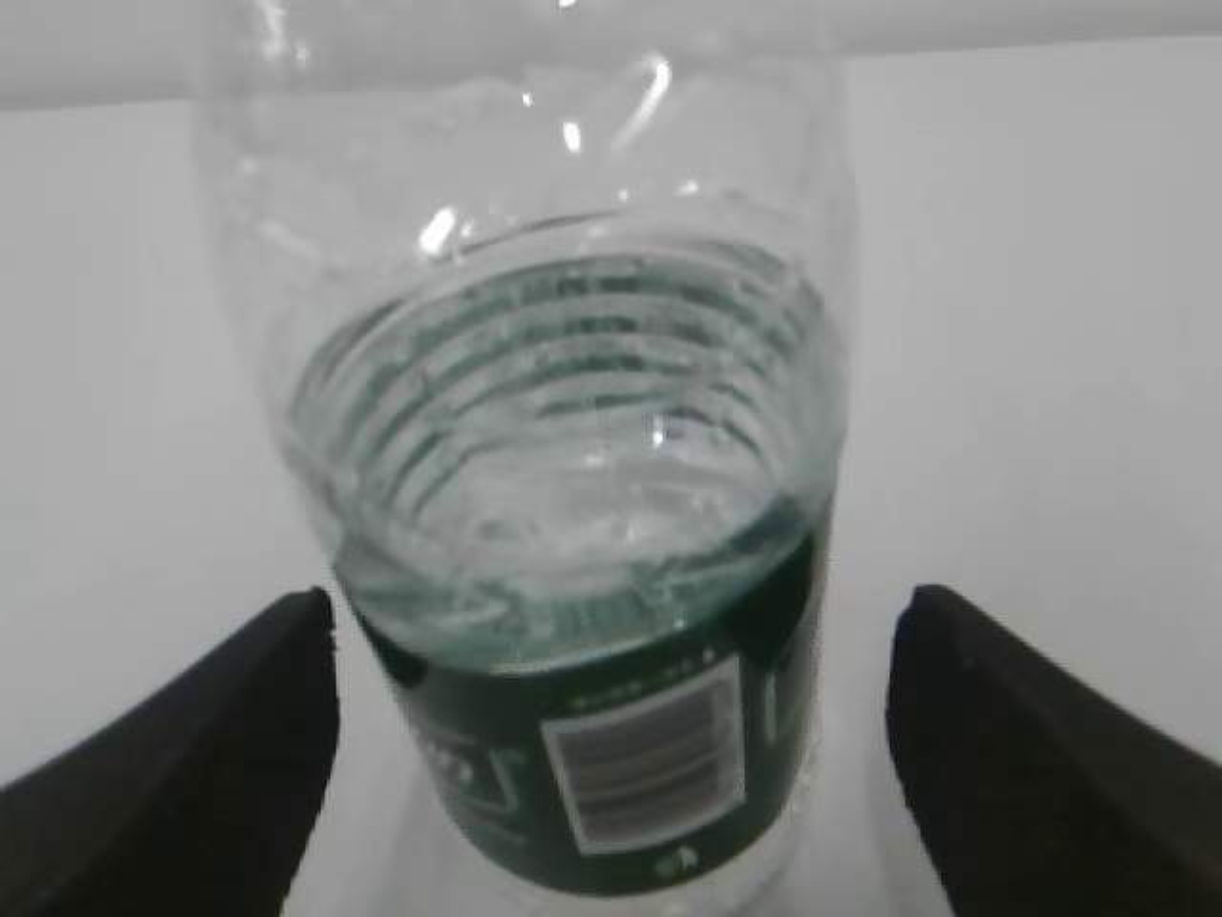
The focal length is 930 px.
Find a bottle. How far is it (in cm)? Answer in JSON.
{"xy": [537, 239], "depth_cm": 28.9}
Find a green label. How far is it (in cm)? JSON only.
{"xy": [617, 774], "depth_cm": 9.9}
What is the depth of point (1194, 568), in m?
0.177
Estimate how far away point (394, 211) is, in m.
0.311
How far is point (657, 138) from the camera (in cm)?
32.9
